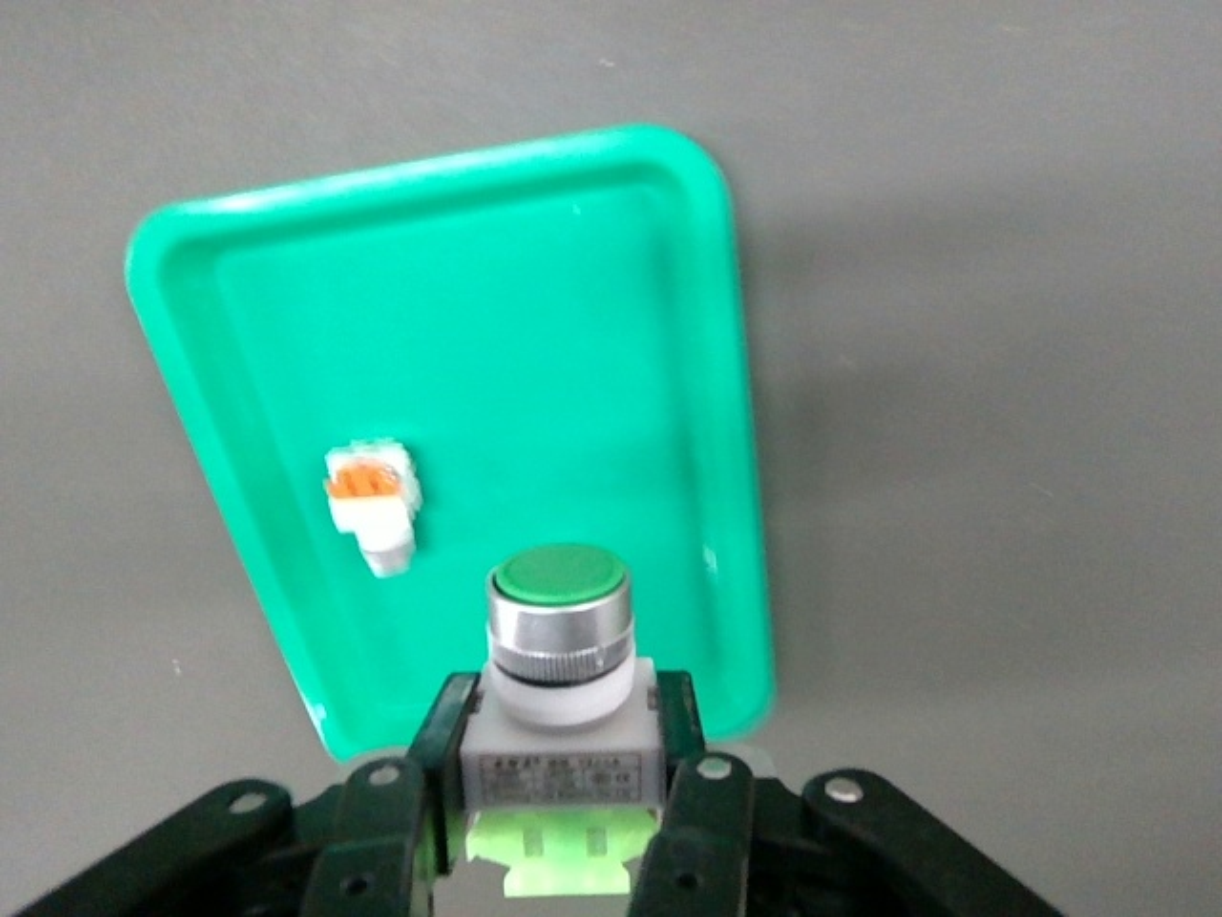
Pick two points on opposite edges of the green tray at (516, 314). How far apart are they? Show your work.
Real span ≈ 26.1 cm
Opposite edges: (206, 477), (750, 424)
Span in the image = √((750 − 206)² + (477 − 424)²) = 547 px
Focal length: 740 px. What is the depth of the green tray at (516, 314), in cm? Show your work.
Distance from the camera = focal length × real span / span in the image = 740 × 26.1 / 547 = 35.3 cm
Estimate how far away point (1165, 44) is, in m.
0.305
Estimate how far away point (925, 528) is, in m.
0.400
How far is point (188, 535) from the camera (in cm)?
40.4
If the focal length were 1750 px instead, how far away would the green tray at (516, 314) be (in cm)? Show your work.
Distance from the camera = focal length × real span / span in the image = 1750 × 26.1 / 547 = 83.5 cm
